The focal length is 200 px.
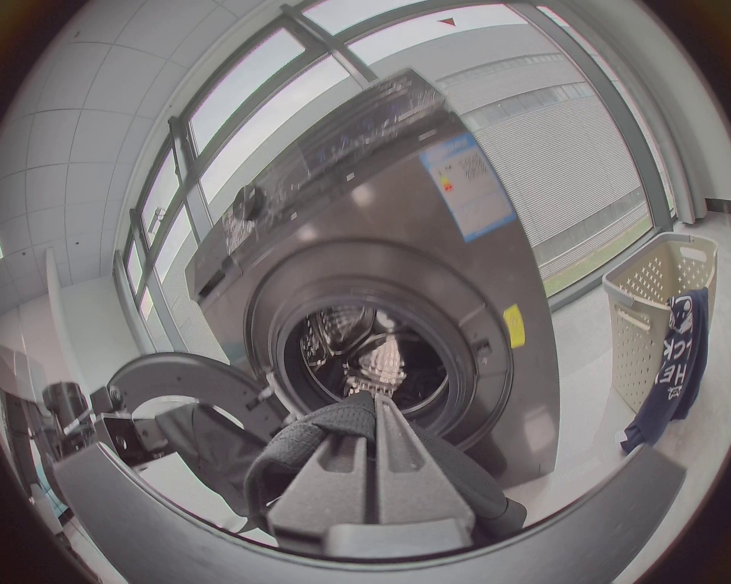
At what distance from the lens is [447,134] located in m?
0.174

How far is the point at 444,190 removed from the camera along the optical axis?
0.630ft

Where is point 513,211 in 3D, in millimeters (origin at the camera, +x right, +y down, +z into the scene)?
(160, -87, 177)

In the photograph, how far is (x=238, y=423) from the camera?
298 mm

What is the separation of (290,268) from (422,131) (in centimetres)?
24.7

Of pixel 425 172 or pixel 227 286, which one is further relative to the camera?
pixel 227 286

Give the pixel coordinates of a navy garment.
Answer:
(678,358)

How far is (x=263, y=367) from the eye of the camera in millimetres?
365

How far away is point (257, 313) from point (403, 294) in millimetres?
252

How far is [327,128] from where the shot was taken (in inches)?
8.04

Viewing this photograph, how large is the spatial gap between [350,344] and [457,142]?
1.956 ft

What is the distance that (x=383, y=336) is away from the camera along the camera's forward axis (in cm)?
58.5

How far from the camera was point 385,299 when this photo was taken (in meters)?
0.249

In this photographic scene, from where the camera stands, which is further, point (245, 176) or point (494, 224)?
point (245, 176)

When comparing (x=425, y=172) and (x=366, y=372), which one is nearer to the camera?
(x=425, y=172)

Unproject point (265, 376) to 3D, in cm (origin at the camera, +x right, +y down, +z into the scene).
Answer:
(-21.1, 17.7, 36.8)

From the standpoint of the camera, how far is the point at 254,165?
43.12 inches

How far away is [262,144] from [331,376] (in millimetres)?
1462
